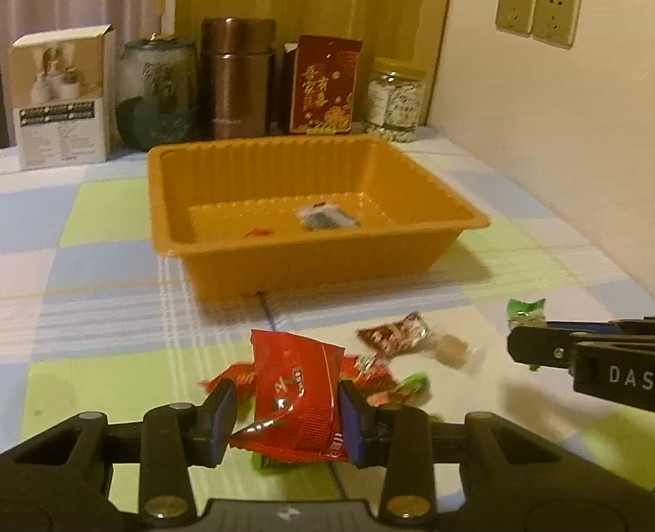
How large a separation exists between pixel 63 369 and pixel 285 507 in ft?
0.770

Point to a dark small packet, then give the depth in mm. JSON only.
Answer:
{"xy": [326, 217], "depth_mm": 387}

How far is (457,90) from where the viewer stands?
723mm

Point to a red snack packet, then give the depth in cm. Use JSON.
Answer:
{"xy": [296, 397], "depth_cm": 14.1}

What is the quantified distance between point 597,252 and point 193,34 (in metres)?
0.669

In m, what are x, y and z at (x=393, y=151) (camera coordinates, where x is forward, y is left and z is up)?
(0.451, -0.075, 0.129)

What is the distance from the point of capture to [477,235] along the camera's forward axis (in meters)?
0.452

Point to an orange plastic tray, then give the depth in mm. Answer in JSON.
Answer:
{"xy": [210, 270], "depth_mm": 274}

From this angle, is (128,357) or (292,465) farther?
(128,357)

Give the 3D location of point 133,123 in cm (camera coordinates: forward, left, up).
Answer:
(50.8, 26.5, 20.3)

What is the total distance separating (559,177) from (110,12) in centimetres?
135.1

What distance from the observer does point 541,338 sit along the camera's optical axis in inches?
7.28

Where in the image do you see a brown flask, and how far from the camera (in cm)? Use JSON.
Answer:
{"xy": [238, 76], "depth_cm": 53.6}

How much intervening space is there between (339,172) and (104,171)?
30.2cm

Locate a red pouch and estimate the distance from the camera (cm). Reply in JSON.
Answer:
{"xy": [323, 84], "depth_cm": 59.6}

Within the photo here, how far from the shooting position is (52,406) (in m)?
0.199

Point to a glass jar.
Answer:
[157,93]

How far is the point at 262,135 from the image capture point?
61.0 cm

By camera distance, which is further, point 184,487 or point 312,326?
point 312,326

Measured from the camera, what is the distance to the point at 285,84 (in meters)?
0.602

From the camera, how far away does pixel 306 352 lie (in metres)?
0.154

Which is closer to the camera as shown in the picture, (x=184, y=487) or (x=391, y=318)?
(x=184, y=487)

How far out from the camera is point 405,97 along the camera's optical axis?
648mm
